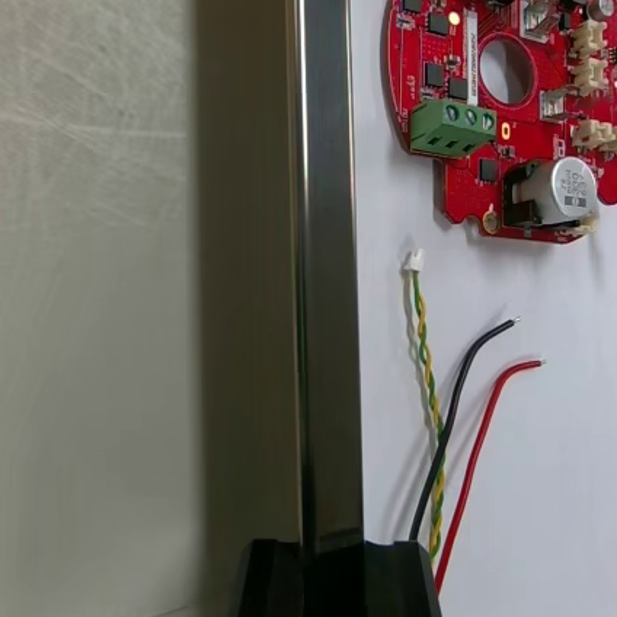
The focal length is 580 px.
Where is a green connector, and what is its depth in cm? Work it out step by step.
Location: (437, 125)
Endpoints: (411, 128), (495, 128)
Size in the image = 495 - 411 = 84 px
Real size ~ 2.1 cm
Distance = focal length * real size / size in the image = 580 * 2.1 / 84 = 14.5 cm
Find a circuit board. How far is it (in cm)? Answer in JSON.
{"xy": [421, 57], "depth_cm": 14.9}
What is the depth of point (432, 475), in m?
0.150
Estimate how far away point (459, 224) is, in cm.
16.2
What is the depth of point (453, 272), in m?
0.160
